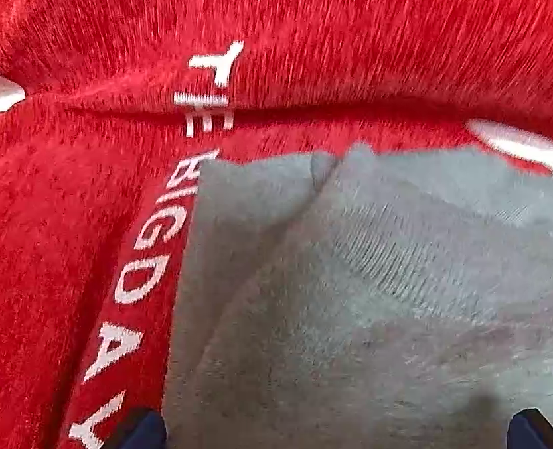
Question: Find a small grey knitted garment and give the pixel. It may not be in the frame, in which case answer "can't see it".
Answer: x=397, y=370

